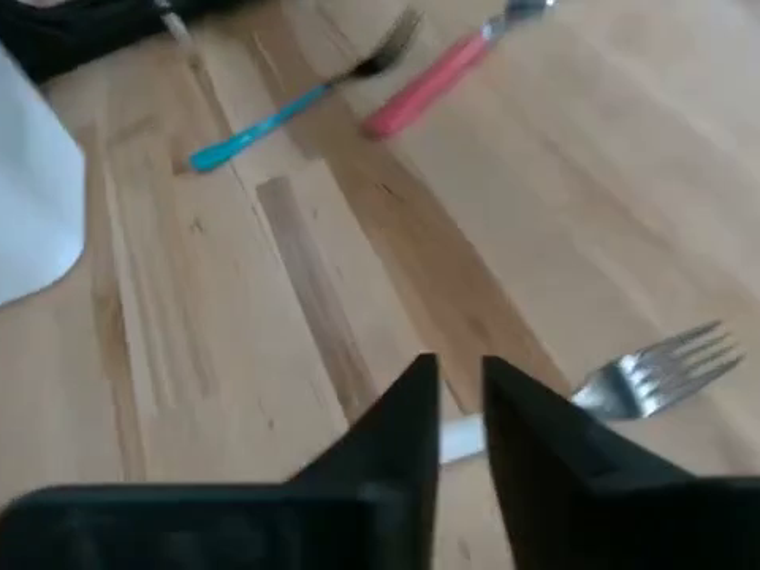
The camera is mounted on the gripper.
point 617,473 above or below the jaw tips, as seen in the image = below
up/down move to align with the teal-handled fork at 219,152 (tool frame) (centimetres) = up 2
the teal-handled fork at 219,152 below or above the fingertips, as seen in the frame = above
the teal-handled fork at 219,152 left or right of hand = left
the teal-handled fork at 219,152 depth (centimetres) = 32
